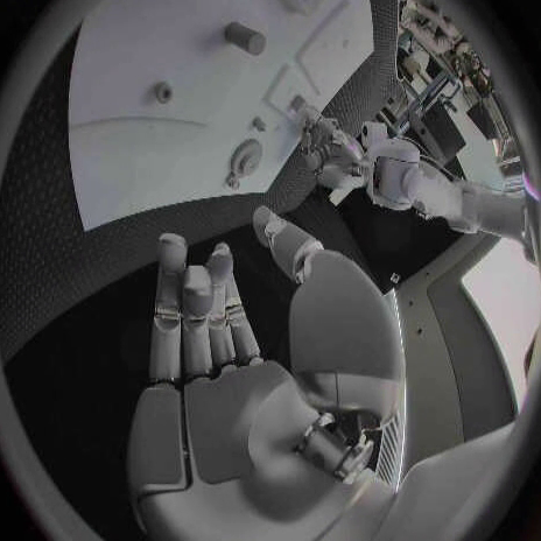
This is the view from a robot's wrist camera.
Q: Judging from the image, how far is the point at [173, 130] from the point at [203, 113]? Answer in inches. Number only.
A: 1.4
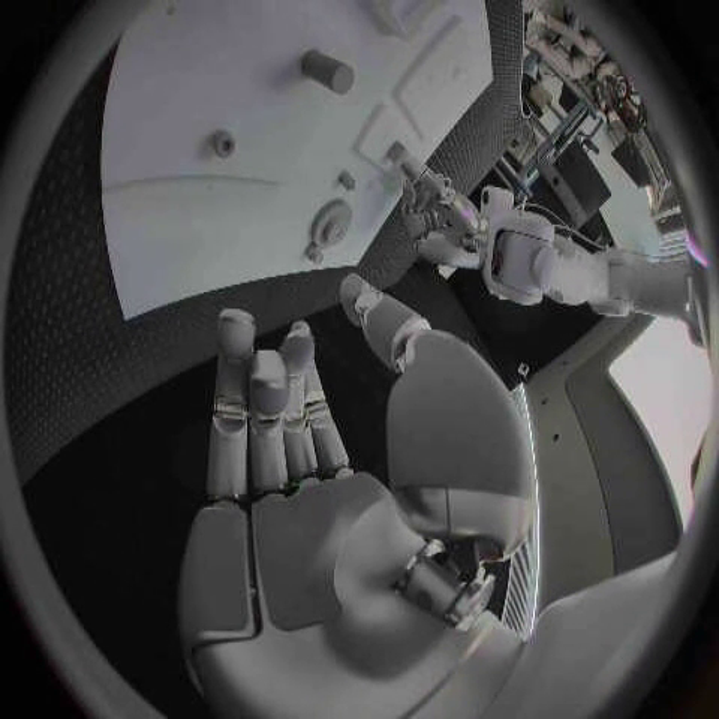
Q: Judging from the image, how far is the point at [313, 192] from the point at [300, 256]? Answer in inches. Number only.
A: 3.3
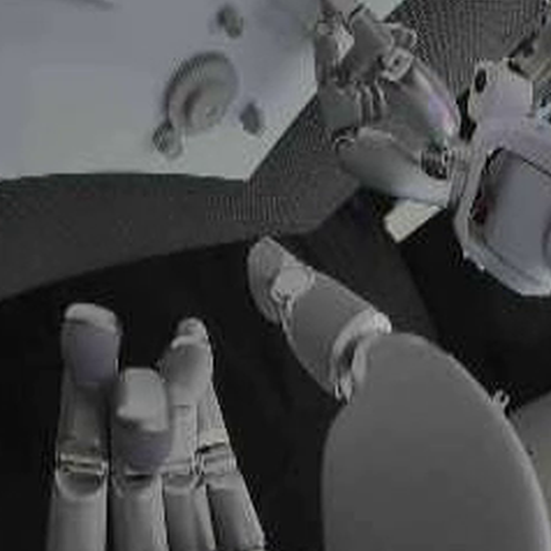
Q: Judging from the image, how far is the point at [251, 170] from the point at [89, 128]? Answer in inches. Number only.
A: 9.2
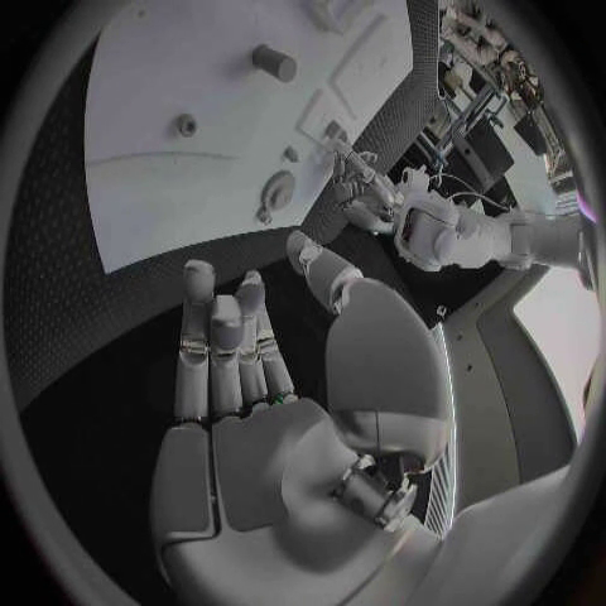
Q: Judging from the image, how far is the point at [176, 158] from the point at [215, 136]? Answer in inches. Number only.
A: 1.5
